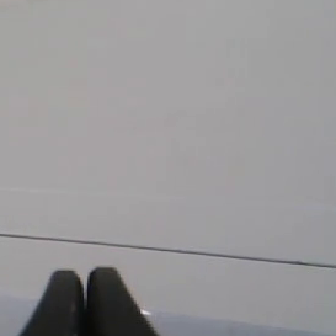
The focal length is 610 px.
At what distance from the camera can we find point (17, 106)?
0.311m

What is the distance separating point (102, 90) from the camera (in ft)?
1.020

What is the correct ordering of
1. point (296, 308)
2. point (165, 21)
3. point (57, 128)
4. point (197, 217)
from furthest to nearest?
1. point (165, 21)
2. point (57, 128)
3. point (197, 217)
4. point (296, 308)

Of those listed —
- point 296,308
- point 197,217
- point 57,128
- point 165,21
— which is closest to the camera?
point 296,308

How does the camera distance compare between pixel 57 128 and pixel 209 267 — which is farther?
pixel 57 128

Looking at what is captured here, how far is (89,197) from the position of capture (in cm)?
23.2

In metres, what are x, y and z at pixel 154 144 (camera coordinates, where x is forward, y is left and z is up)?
(0.258, 0.006, 0.010)

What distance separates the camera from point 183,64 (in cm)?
32.3

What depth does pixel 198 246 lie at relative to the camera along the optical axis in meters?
0.202

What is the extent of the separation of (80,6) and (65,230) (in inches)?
10.32

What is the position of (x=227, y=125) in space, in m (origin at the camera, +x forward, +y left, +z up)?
(0.264, -0.025, 0.018)

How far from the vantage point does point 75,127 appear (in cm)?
28.2

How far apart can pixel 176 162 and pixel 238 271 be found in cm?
6.5

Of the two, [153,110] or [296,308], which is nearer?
[296,308]

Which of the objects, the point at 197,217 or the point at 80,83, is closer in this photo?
the point at 197,217

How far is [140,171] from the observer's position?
0.243m

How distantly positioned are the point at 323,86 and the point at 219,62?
0.059 metres

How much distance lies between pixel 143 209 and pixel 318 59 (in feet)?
0.433

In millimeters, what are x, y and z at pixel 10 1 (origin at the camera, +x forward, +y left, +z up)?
(498, 132, 141)

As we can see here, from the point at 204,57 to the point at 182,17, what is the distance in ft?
0.218

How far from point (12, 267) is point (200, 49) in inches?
6.99

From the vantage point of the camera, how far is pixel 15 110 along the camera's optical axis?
1.007ft

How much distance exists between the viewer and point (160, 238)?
0.208 m
